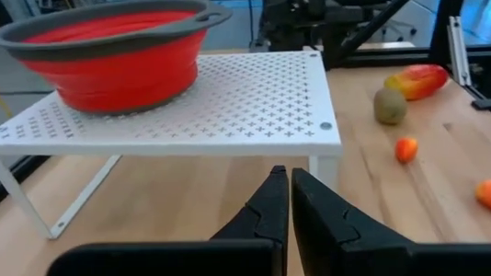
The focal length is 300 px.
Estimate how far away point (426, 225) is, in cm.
31.1
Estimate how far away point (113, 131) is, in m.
0.258
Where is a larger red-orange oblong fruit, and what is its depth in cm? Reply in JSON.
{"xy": [418, 81], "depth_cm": 52.5}
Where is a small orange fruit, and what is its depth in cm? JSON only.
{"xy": [406, 145], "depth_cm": 39.4}
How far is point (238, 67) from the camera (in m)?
0.369
